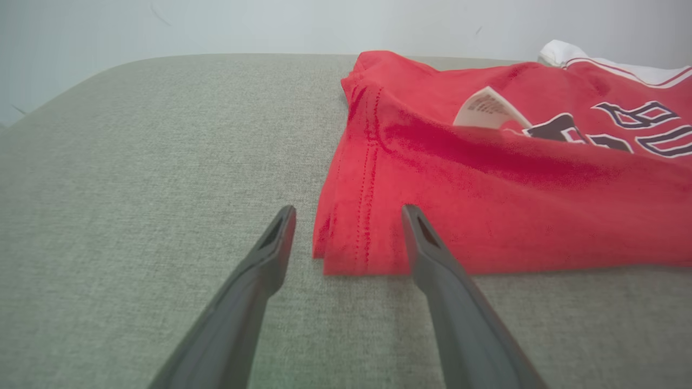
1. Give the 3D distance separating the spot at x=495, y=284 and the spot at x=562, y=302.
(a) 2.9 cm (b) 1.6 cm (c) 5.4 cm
a
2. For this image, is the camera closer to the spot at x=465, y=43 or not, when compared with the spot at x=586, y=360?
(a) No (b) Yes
a
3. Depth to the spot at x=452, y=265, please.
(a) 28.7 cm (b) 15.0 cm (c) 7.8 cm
c
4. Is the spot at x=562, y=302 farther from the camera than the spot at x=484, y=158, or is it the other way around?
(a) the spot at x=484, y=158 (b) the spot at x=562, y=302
a
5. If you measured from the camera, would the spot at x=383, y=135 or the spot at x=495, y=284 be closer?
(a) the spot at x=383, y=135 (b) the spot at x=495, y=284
b
